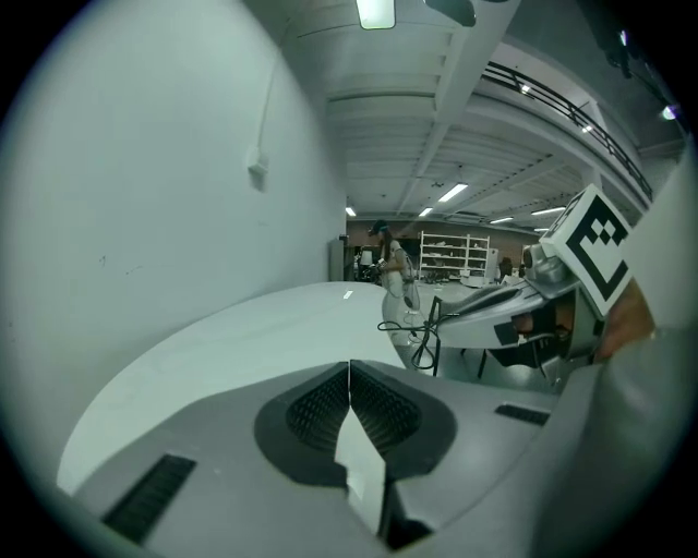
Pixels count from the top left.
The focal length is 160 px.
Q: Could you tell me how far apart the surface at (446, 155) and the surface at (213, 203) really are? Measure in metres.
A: 3.35 m
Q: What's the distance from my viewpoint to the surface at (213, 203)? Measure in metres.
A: 0.42 m
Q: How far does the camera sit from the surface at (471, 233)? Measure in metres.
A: 4.26 m
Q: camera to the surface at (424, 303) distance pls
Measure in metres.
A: 3.37 m
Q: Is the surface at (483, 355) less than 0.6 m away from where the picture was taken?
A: no
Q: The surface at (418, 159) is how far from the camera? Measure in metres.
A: 2.42 m
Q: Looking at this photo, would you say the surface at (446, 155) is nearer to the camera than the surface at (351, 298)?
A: no
